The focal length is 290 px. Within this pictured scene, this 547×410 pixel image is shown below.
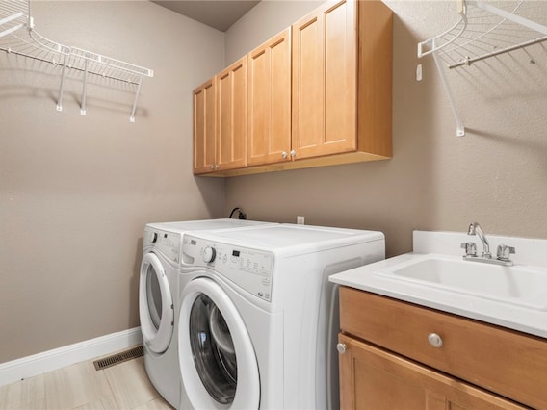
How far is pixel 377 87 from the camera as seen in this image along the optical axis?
147 centimetres

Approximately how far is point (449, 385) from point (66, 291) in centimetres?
234

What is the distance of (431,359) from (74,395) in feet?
6.50

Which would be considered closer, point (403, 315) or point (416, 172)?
point (403, 315)

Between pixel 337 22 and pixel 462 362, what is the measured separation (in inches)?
59.2

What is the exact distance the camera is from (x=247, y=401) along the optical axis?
101cm

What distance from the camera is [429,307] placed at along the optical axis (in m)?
0.83

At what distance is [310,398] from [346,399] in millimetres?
147

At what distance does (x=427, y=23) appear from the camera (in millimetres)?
1432

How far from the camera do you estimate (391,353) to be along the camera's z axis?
0.91m

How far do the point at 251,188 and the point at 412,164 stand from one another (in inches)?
54.7

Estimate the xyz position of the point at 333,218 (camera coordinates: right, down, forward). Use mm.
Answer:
(394, 91, 1870)

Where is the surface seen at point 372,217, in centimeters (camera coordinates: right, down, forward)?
(58, 7, 167)

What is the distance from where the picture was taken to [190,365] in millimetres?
1388

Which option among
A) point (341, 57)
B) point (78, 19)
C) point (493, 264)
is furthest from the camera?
point (78, 19)

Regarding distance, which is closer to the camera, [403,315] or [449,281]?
[403,315]

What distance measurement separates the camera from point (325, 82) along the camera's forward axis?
4.88 ft

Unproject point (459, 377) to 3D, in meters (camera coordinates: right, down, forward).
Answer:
(0.50, 0.47, 0.77)

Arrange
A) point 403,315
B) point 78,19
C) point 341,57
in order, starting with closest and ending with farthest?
1. point 403,315
2. point 341,57
3. point 78,19

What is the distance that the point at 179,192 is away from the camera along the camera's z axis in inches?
101

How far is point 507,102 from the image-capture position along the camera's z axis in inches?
47.2

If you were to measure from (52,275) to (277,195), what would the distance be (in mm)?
1696

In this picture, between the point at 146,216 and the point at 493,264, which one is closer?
the point at 493,264
